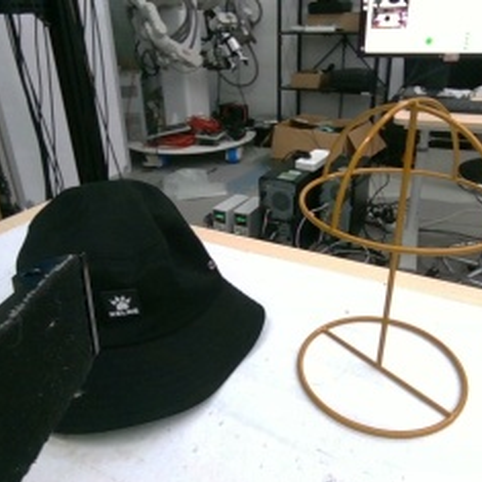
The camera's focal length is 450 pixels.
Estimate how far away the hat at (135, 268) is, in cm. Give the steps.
True size ≈ 21.6 cm
Endpoints: (114, 182), (170, 413)
Size in pixels = √((170 − 114)² + (413 − 182)²) = 238 px
Depth = focal length × true size / size in pixels = 450 × 21.6 / 238 = 40.8 cm
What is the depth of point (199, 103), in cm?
327.3
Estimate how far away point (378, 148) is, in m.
2.774
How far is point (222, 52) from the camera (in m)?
3.244
